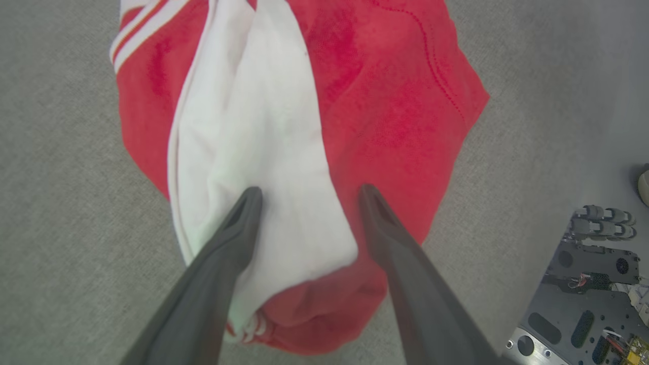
Input: checking depth order, pixel column 296, row 39 or pixel column 87, row 306 nearer the camera? Tell me briefly.
Output: Looks like pixel column 296, row 39.
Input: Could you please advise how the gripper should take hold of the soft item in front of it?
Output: Pinch a raised fold gently
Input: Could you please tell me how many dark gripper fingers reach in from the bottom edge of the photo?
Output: There are two dark gripper fingers.
Input: Estimate depth: the bunched white sleeve at column 254, row 151. Tell me briefly.
Output: Looks like 4.2 inches.
Input: Quick one: depth of pixel column 75, row 152? Tell me briefly.
Output: The depth is 5.7 inches.
Input: Depth check: which is nearer the camera, pixel column 89, row 156 or pixel column 530, row 14? Tell me briefly.
Output: Should be pixel column 89, row 156.
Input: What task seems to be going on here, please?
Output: The robot seems to be handling a crumpled garment, perhaps to pick it up or fold it.
